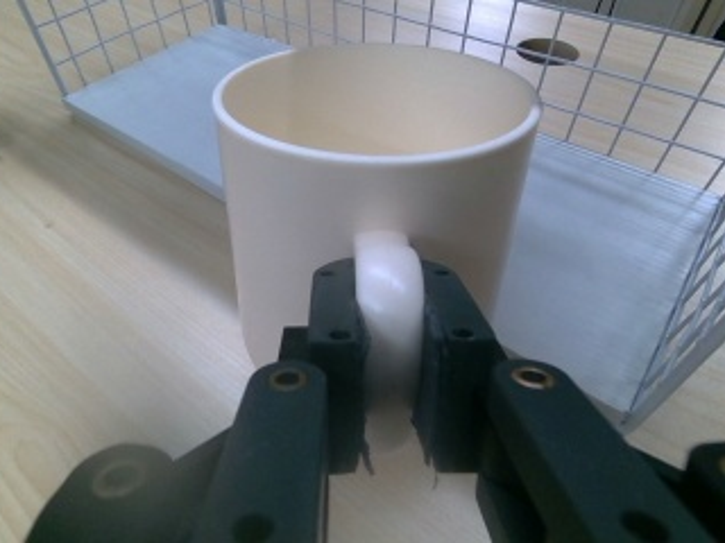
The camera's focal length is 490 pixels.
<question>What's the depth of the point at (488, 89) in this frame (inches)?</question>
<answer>6.5 in</answer>
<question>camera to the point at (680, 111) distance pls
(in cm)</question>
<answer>35.6 cm</answer>
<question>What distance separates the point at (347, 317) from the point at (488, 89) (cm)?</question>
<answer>11.7 cm</answer>
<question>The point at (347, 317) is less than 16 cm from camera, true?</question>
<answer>yes</answer>
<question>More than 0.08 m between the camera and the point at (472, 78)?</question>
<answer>yes</answer>
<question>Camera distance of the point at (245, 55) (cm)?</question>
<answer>38.7 cm</answer>
